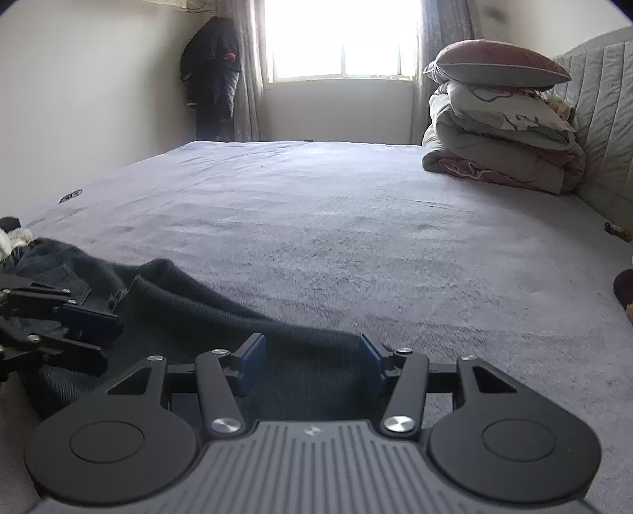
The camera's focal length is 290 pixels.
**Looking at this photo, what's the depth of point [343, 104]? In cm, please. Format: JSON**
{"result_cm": 215.3}

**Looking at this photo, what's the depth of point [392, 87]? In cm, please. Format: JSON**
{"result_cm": 197.7}

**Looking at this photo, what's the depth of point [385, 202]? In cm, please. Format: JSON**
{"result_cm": 52.1}

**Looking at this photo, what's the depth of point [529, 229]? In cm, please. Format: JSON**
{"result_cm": 40.6}

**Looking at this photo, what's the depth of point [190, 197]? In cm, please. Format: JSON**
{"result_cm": 60.4}

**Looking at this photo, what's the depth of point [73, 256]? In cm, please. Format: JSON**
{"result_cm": 30.3}

